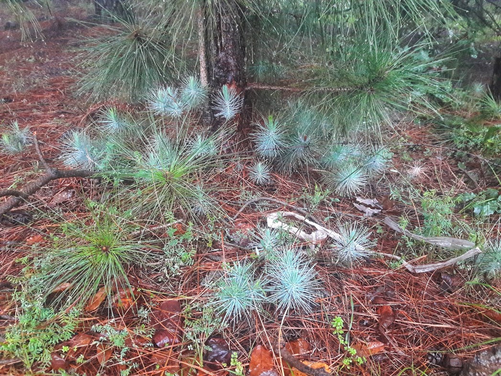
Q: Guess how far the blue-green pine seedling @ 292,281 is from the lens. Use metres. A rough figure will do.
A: about 0.80 m
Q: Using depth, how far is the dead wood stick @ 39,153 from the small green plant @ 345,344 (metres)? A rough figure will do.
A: about 1.03 m
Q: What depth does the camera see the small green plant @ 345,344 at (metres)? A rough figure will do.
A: about 0.78 m
